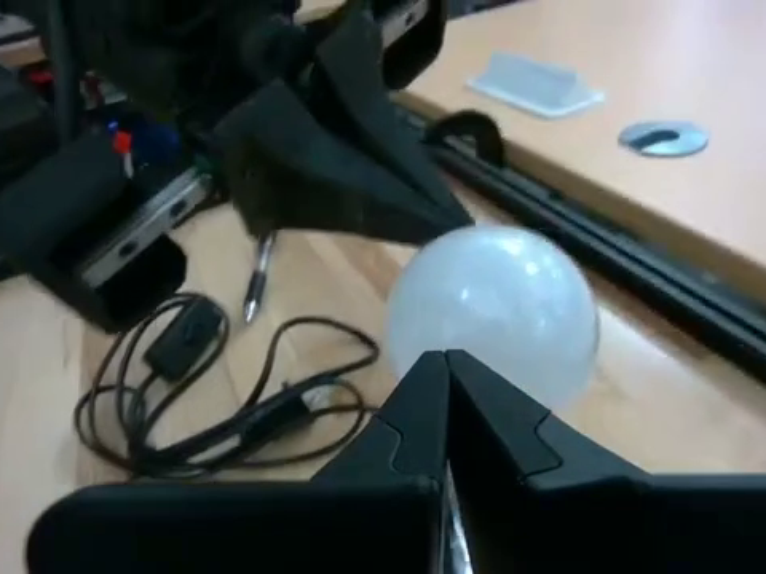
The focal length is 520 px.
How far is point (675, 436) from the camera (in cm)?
24.8
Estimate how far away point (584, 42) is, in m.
0.753
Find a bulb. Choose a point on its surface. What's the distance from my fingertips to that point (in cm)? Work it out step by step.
Where the fingertips would meet: pixel (460, 374), depth ≈ 10.9 cm
Bulb: pixel (492, 295), depth ≈ 14.0 cm
Ahead = object depth - fingertip depth = 14.0 - 10.9 = 3.1 cm
Right of the fingertips ≈ 1.1 cm
Down from the fingertips ≈ -1.6 cm
Total distance = √(ahead² + right² + down²) = √(3.1² + 1.1² + (-1.6)²) = 3.7 cm
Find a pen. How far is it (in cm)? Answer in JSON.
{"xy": [257, 281], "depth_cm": 39.3}
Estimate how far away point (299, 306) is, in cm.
37.2
